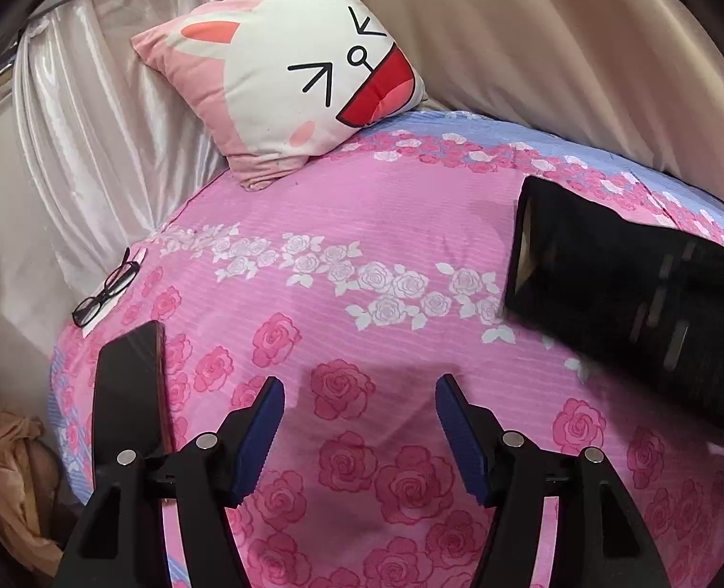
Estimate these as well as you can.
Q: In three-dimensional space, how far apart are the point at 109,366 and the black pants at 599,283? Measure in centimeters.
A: roughly 36.6 centimetres
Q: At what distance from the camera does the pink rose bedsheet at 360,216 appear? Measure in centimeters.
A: roughly 26.8 centimetres
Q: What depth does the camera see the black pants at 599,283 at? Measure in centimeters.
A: roughly 13.6 centimetres
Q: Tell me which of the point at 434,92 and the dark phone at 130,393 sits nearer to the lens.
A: the dark phone at 130,393
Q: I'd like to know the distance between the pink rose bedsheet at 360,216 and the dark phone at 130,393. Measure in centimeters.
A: roughly 24.7 centimetres
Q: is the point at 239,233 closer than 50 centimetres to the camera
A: yes
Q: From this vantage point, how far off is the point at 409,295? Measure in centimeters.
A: roughly 19.5 centimetres
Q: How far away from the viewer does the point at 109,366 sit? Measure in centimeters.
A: roughly 17.7 centimetres
